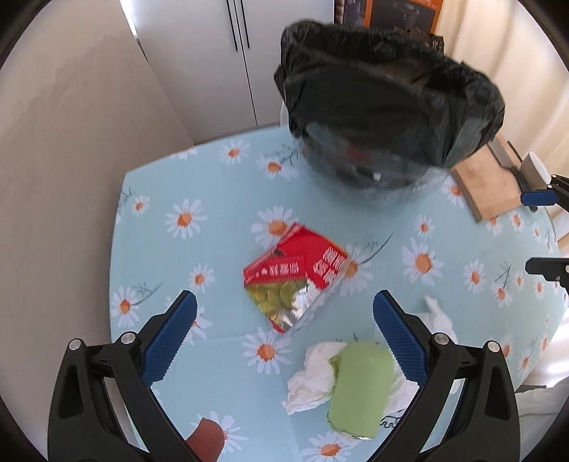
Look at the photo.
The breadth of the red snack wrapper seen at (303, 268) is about 10.9cm.
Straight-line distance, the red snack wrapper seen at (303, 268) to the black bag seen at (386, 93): 18.7cm.
